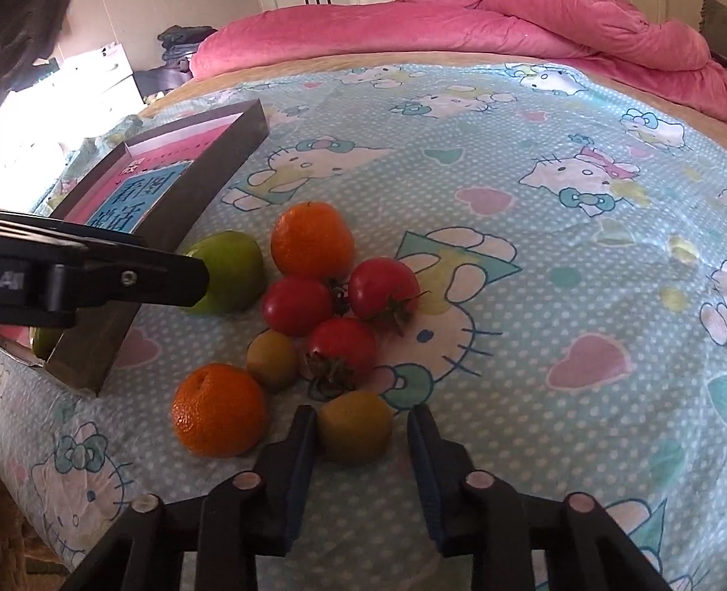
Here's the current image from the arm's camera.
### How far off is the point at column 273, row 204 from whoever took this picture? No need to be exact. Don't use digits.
twenty-two centimetres

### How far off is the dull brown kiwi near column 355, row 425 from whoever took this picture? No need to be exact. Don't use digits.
ten centimetres

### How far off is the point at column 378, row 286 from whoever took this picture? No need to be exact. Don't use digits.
fourteen centimetres

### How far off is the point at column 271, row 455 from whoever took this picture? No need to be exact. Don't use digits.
nine centimetres

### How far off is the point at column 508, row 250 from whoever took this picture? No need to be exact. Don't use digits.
seventeen centimetres

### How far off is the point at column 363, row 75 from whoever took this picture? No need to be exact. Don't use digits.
forty-one centimetres

